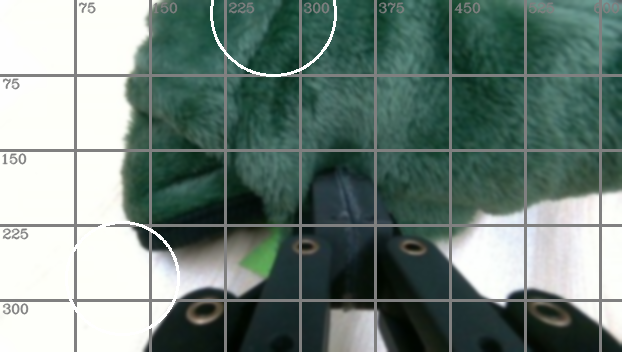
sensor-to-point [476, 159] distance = 9 centimeters
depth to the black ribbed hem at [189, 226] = 11 centimeters
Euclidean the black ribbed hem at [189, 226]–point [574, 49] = 12 centimeters
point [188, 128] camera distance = 9 centimeters
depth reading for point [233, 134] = 10 centimeters
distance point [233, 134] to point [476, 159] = 7 centimeters
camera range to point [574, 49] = 8 centimeters
